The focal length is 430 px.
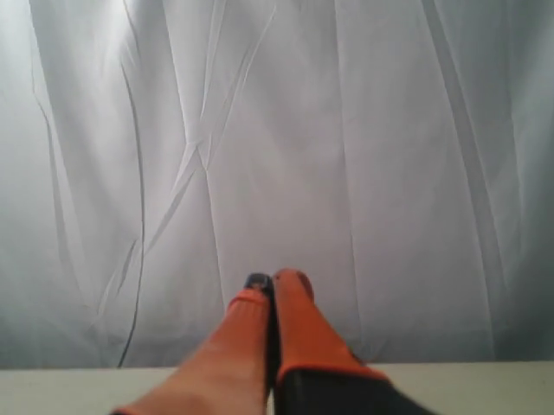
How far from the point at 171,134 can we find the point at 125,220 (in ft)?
0.615

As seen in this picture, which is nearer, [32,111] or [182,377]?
[182,377]

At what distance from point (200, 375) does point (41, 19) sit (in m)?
0.856

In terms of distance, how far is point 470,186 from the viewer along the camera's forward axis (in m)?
0.708

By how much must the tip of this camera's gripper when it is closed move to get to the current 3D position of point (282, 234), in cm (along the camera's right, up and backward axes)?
(1.3, -4.9, -63.7)

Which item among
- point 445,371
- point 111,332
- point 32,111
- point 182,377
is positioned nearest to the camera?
point 182,377

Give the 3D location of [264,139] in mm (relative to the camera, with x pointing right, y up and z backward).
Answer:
(-19, 86, -734)

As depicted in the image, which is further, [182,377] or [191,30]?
[191,30]

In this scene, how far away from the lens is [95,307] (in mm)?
832

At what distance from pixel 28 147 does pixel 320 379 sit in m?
0.873

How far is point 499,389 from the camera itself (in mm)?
614

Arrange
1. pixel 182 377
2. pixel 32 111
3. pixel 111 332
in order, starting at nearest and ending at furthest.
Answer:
pixel 182 377, pixel 32 111, pixel 111 332

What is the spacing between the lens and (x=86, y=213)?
2.638ft

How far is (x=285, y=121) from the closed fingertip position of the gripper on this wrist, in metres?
0.622

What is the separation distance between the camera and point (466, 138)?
696 millimetres

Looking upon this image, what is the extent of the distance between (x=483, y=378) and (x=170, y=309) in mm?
539

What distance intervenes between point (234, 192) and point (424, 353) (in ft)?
1.442

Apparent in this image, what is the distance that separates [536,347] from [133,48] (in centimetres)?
85.9

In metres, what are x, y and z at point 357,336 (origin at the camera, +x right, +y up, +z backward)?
(0.146, -0.264, -0.768)

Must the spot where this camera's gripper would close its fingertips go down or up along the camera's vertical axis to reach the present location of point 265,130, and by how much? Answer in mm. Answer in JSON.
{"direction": "up", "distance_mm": 134}

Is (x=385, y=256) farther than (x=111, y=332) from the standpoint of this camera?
No

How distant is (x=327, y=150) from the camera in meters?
0.724

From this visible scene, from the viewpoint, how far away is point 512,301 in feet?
2.387

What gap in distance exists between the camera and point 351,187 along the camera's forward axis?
0.729 metres

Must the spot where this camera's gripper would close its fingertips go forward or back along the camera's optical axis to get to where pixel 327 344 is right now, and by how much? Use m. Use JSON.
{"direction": "back", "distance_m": 0.039}

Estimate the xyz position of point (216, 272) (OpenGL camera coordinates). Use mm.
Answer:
(-108, -153, -785)

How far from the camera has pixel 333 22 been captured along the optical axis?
684 millimetres
